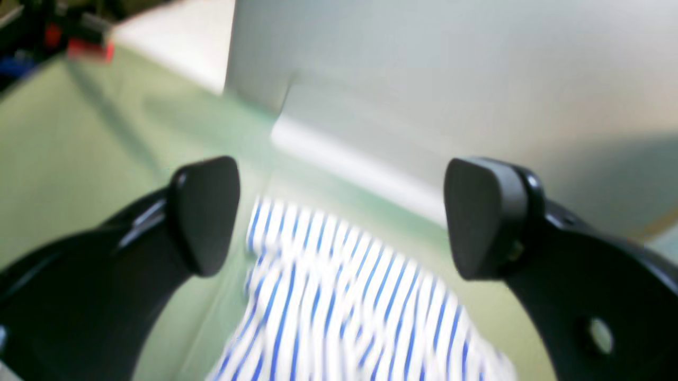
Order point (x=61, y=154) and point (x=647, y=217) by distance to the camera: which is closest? Point (x=61, y=154)
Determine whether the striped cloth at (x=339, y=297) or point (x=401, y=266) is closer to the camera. The striped cloth at (x=339, y=297)
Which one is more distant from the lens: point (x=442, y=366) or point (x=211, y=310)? Point (x=442, y=366)
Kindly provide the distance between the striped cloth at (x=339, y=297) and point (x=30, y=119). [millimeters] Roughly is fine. 410 millimetres
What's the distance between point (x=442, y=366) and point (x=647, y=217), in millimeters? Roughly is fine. 478 millimetres
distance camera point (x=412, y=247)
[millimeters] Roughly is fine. 439 millimetres
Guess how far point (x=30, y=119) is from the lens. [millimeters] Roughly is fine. 322 millimetres
